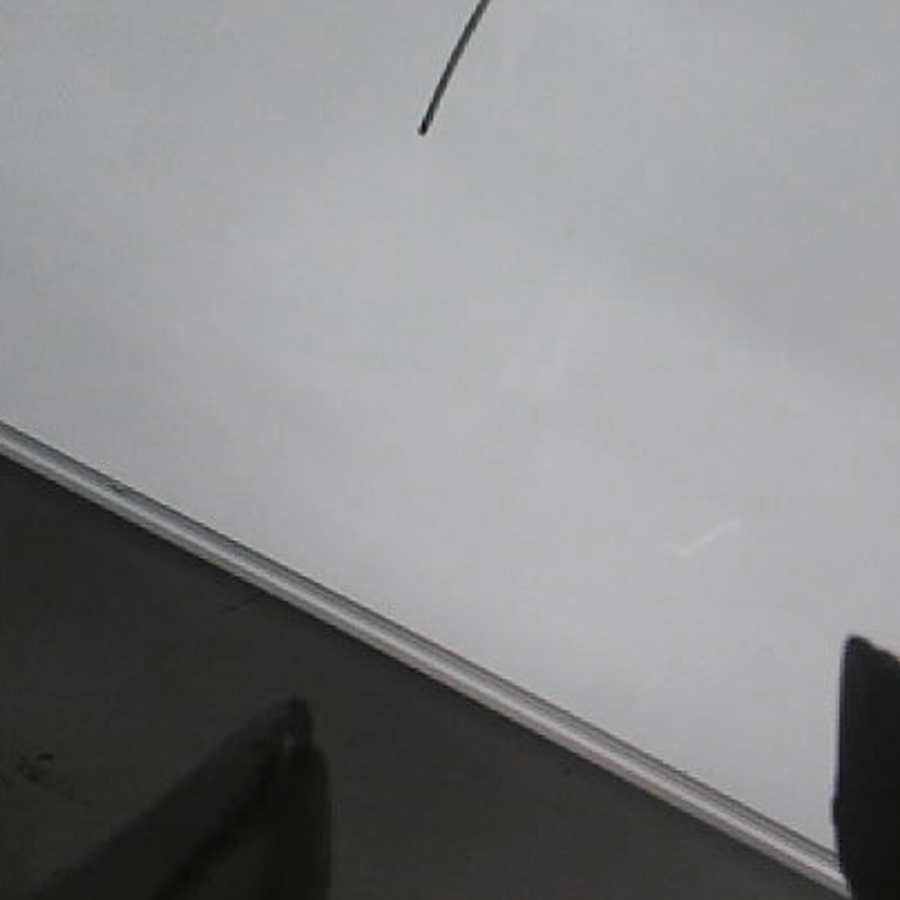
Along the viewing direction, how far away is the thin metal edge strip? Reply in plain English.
47.0 cm or so.
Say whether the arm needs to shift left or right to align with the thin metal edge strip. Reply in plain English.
I'd say right.
